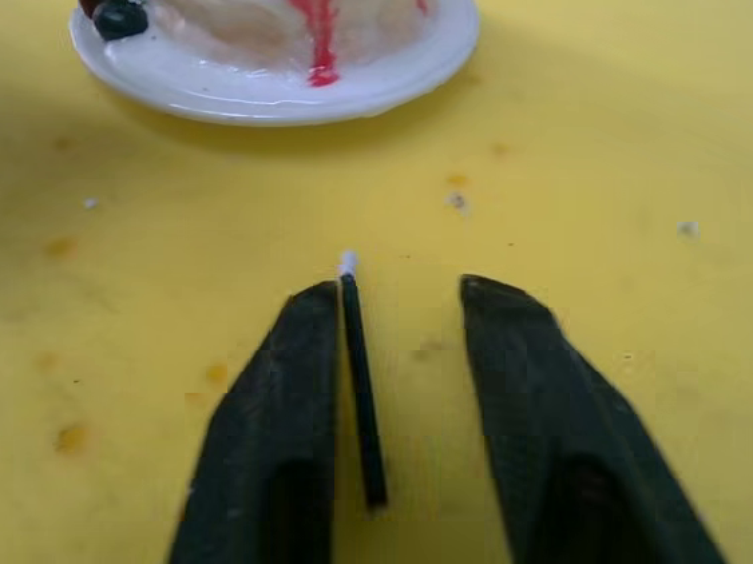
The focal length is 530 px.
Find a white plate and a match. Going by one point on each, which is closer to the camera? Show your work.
White plate: pixel (278, 82), depth ≈ 12.7 cm
Match: pixel (361, 377), depth ≈ 9.2 cm
Comparison: 9.2 < 12.7
Closer: match
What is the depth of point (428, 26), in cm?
14.3
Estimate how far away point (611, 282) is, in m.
0.108
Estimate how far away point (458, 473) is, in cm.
8.2
